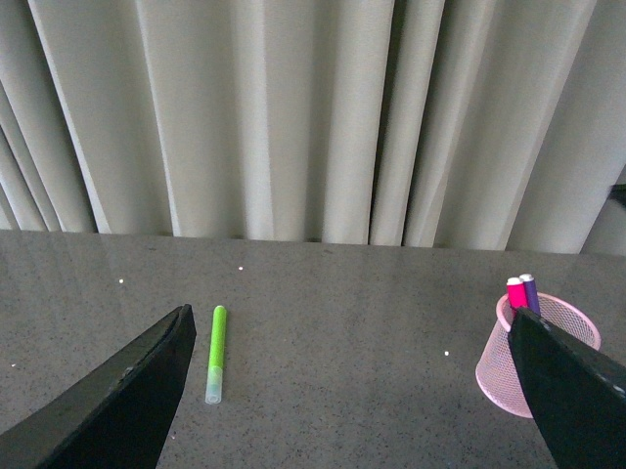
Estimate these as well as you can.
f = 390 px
Please tell me the depth of the purple pen at pixel column 528, row 290 as seen from the camera. Measure in millimeters. Digits only. 369
From where the camera stands, is the spot at pixel column 306, row 191 or the spot at pixel column 259, row 95 closer? spot at pixel column 259, row 95
the depth at the spot at pixel column 244, row 191? Measure in millimeters. Digits only. 649
What distance separates the spot at pixel column 595, row 354 from the camera? Measure in millimeters. Digits only. 79
